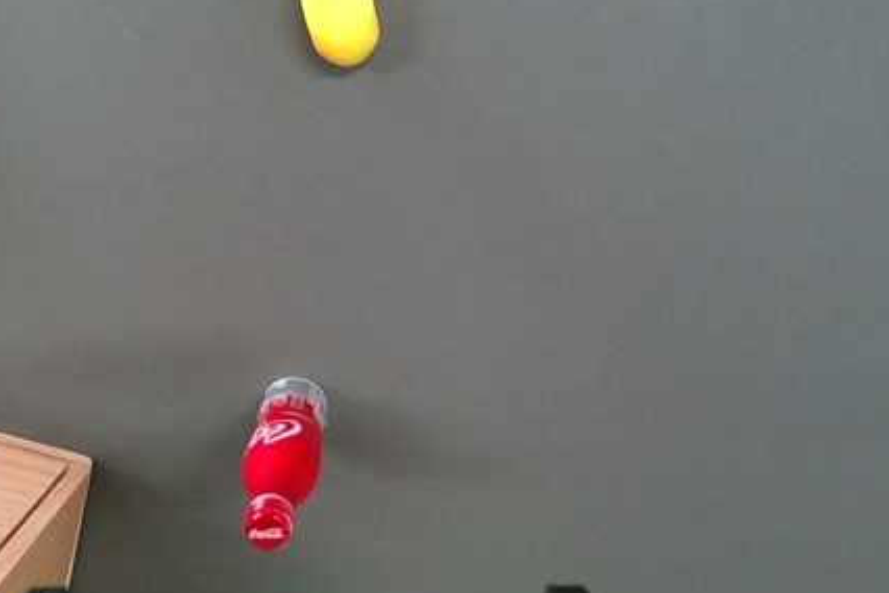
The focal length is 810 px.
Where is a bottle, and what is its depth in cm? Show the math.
Position in the image: (282, 460)
Edges: (248, 452), (317, 475)
Size in pixels = sqrt((317 - 248)**2 + (475 - 452)**2) = 73 px
Real size ~ 4.9 cm
Depth = focal length * real size / size in pixels = 810 * 4.9 / 73 = 54.4 cm
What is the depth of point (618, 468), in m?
0.654
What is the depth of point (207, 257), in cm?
61.5
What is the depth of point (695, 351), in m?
0.624
